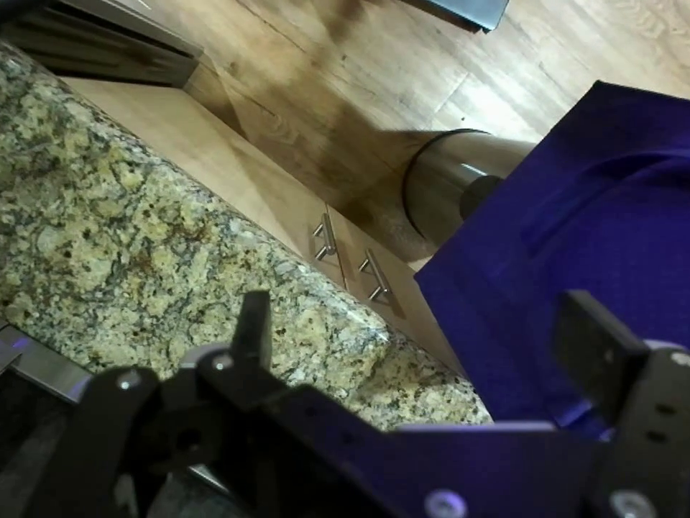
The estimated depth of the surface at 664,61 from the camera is 1.31 meters.
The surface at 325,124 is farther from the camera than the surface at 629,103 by 0.68 meters.
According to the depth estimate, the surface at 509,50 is 1.26 meters from the camera.
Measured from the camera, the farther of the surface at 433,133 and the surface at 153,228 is the surface at 433,133.
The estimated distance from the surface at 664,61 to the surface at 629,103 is 0.91 meters.
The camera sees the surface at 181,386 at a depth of 0.11 meters.
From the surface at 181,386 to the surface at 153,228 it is 0.37 meters.
